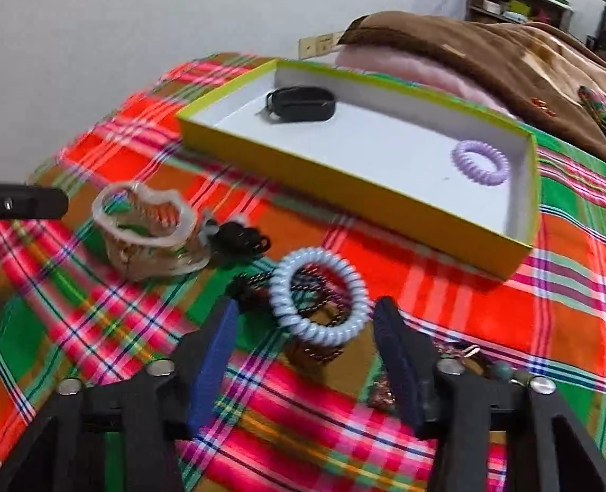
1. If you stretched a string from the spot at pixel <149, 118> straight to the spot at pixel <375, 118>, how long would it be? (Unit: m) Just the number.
0.231
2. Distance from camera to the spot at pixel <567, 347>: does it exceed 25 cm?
no
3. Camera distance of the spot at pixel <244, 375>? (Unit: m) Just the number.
0.145
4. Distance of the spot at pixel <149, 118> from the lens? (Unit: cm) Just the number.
29.4
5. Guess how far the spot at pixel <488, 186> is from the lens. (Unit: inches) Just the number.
8.8
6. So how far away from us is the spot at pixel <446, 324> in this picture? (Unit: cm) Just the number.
15.8
